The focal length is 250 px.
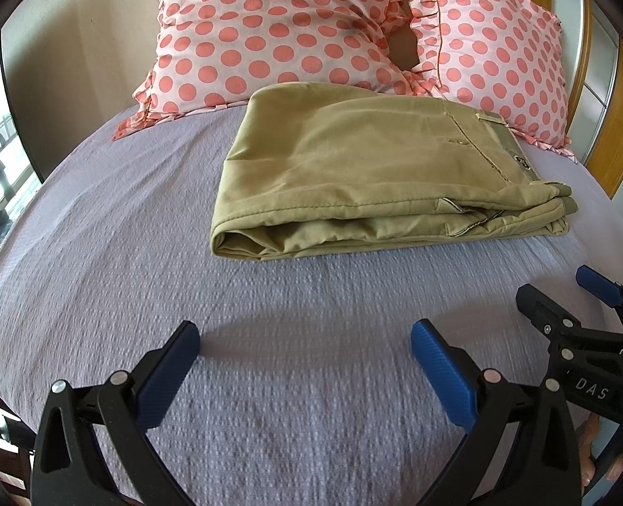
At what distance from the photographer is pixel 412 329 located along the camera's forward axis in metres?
0.111

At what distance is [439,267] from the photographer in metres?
0.142

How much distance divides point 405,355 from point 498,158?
23.1cm

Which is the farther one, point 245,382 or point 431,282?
point 431,282

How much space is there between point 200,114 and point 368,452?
0.398 m

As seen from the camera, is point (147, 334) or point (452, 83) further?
point (452, 83)

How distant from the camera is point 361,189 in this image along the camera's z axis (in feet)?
0.423

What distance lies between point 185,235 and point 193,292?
4.7 cm

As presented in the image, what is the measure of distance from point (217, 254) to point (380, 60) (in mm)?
389

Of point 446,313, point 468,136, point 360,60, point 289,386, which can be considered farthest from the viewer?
point 360,60

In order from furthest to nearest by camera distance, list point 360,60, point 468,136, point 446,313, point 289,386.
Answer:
point 360,60
point 468,136
point 446,313
point 289,386

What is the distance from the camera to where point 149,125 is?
0.291 m

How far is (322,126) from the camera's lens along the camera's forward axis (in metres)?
0.208

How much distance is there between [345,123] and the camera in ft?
0.689

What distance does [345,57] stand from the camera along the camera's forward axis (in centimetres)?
28.7

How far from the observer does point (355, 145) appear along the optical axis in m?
0.191

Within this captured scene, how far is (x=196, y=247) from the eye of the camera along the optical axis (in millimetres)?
148

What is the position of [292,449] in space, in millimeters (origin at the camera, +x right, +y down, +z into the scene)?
(-8, 83, 83)

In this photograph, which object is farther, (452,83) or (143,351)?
(452,83)

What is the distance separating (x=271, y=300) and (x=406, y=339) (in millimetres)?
71

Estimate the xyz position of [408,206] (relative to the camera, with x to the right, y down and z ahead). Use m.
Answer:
(0.050, -0.024, 0.123)

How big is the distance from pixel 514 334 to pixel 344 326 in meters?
0.108

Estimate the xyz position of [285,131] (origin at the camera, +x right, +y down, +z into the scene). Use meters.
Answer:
(-0.022, -0.106, 0.203)
